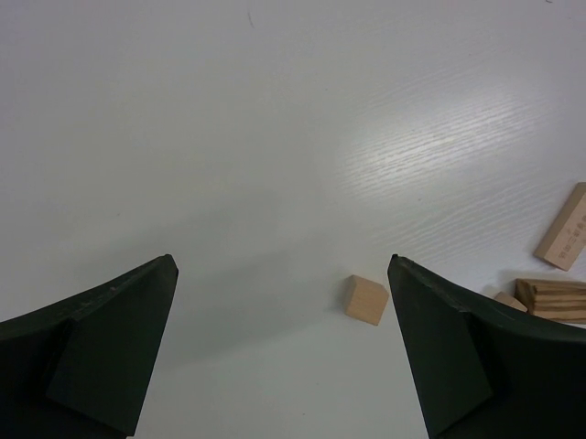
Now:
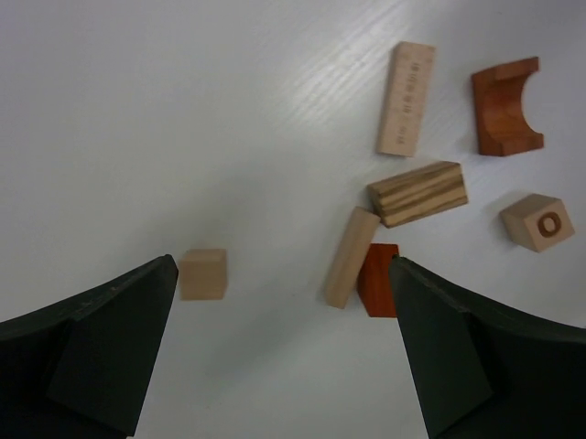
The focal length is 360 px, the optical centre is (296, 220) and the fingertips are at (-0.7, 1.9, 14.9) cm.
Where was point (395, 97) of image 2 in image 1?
[571, 221]
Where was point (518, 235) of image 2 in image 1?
out of view
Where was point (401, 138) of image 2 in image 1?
[563, 253]
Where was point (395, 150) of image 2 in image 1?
[555, 261]
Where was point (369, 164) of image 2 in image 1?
[524, 262]
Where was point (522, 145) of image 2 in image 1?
out of view
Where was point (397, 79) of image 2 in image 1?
[577, 208]
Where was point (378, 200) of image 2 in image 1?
[532, 295]
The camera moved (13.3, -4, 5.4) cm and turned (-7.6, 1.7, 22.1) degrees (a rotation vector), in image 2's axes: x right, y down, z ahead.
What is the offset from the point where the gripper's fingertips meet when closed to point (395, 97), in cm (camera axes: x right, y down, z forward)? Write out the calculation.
Match in image 1: (571, 221)
Lens distortion: small
With the camera's turn undone = (571, 221) rotated by (7.6, -1.7, -22.1) degrees = (533, 72)
Disparity in x = 533 - 395 = 138 px
Pixels from centre = 533 - 296 = 237 px
Depth = (focal length · move right - pixels from centre · move ahead) / disparity = (360 · 13.3 - 237 · 5.4) / 138 = (4788 - 1279.8) / 138 = 3508.2 / 138 = 25.4 cm
Right of the camera = (x - centre x) · depth / focal length = (395 - 296) · 25.4 / 360 = 7.0 cm
Down from the camera = (y - centre y) · depth / focal length = (97 - 220) · 25.4 / 360 = -8.7 cm
Offset = (right, down, depth) - fingertips = (7.0, -8.7, 25.4) - (-0.7, 1.9, 14.9) = (7.7, -10.6, 10.5) cm
If I closed now, would that point be between the fingertips? no
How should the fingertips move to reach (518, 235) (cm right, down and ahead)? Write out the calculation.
Match in image 1: out of view, so can't triangulate
Depth by eye ≈ 27.0 cm
Right of the camera ≈ 16.9 cm
Down from the camera ≈ 1.2 cm
Offset = (right, down, depth) - fingertips = (16.9, 1.2, 27.0) - (-0.7, 1.9, 14.9) = (17.6, -0.7, 12.1) cm
If I closed now, would that point be between the fingertips? no
